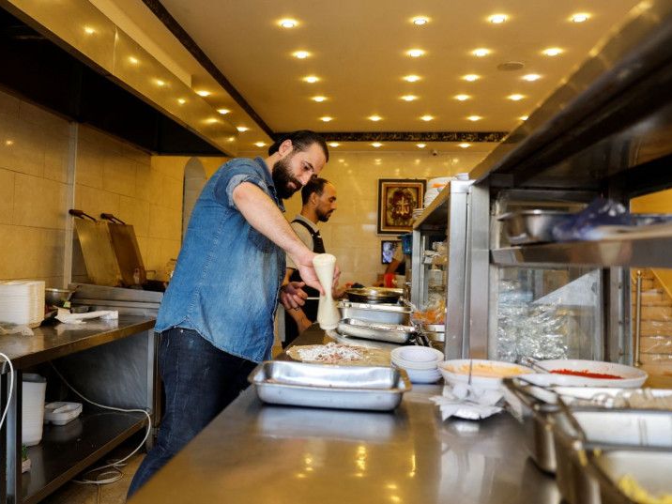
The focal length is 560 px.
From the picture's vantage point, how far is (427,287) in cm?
367

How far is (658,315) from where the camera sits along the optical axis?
1.94 metres

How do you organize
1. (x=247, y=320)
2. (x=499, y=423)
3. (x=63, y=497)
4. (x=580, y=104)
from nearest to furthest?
1. (x=580, y=104)
2. (x=499, y=423)
3. (x=247, y=320)
4. (x=63, y=497)

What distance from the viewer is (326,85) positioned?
19.2ft

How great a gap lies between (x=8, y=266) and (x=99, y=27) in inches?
60.4

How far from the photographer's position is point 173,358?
1998mm

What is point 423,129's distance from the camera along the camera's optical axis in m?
7.58

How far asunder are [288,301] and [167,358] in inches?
26.2

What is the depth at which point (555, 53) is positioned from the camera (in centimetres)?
489

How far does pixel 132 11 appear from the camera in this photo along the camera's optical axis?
3983 millimetres

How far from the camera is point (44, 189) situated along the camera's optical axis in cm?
368

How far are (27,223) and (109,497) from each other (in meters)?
1.77

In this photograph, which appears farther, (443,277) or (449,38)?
(449,38)

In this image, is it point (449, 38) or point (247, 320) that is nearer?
point (247, 320)

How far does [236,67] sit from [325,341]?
3.63 metres

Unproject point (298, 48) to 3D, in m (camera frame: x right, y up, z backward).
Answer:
(-0.32, 1.77, -4.86)

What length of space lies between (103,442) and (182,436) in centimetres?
141

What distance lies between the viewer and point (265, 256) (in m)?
2.17

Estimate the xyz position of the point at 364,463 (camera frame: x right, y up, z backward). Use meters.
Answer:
(0.05, -0.39, -1.04)

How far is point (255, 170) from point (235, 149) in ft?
10.4

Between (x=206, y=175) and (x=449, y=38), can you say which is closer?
(x=449, y=38)

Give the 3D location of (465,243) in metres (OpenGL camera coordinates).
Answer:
(0.41, 0.03, -1.76)

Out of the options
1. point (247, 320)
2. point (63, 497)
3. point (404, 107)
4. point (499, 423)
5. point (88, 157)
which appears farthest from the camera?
point (404, 107)
